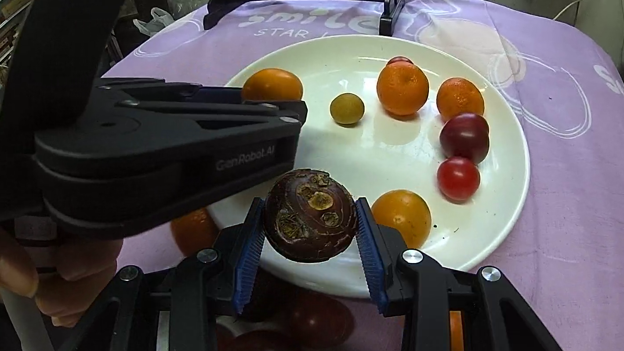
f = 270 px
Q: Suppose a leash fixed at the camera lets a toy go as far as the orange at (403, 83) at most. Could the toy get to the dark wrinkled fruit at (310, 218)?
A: Yes.
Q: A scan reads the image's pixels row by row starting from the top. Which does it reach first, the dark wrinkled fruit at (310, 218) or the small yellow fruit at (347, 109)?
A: The small yellow fruit.
